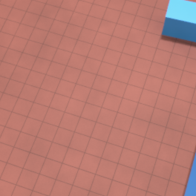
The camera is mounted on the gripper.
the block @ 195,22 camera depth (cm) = 37.7
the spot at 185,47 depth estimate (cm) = 39.9
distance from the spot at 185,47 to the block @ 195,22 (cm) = 3.0
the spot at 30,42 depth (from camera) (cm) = 40.4
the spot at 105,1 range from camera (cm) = 42.3
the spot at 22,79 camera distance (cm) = 38.7
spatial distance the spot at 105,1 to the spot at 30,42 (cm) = 8.7
